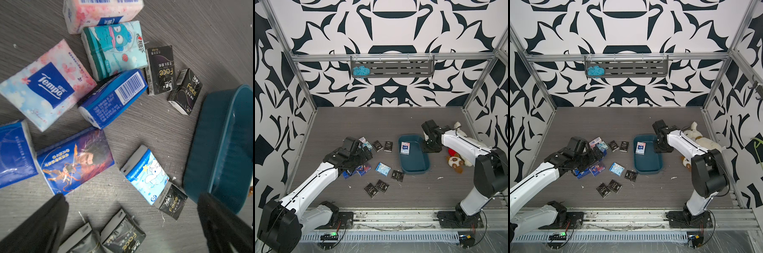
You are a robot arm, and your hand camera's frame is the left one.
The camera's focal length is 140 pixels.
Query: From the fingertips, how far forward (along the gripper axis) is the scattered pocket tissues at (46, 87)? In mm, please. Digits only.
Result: 72
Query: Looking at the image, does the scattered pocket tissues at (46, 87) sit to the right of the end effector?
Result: no
